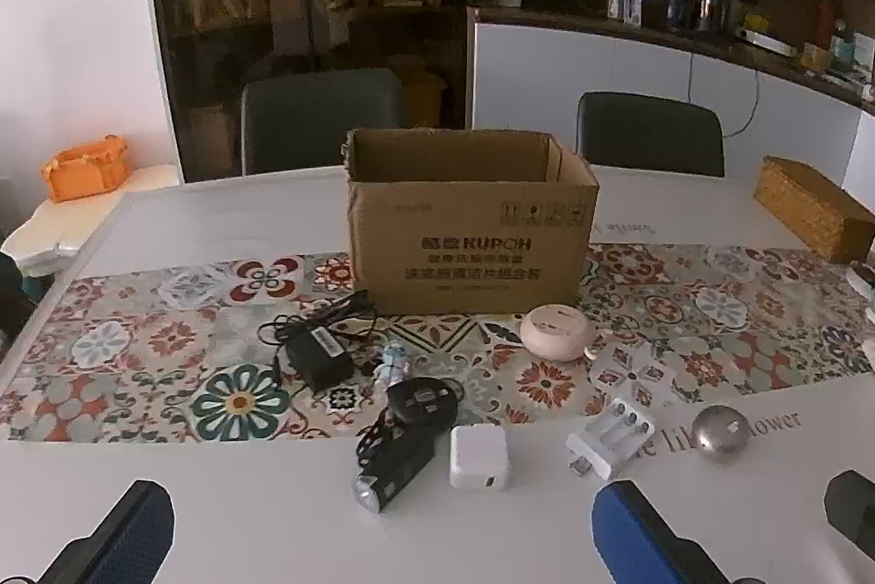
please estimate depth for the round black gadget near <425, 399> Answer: Roughly 40.2 centimetres from the viewpoint.
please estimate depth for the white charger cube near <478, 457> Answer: Roughly 35.4 centimetres from the viewpoint.
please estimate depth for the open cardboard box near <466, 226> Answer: Roughly 44.8 centimetres from the viewpoint.
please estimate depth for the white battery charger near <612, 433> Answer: Roughly 38.9 centimetres from the viewpoint.
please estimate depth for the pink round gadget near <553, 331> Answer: Roughly 44.7 centimetres from the viewpoint.
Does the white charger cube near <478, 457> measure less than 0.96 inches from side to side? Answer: No
